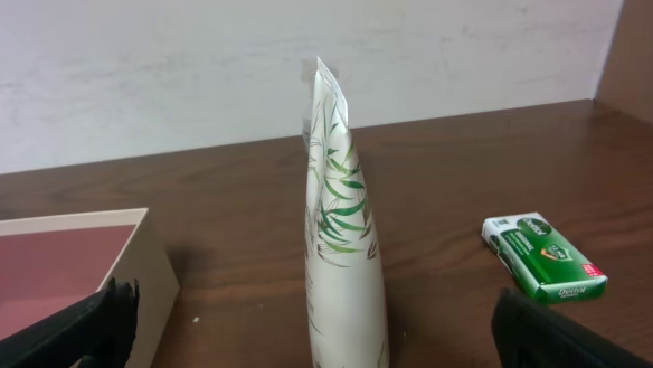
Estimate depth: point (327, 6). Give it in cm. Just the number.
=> 50.5
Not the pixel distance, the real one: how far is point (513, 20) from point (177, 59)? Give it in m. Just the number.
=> 0.503
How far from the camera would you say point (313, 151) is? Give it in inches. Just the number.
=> 6.3
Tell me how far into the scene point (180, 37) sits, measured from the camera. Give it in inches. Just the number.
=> 19.8
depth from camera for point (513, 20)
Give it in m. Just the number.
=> 0.548
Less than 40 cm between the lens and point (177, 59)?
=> No.
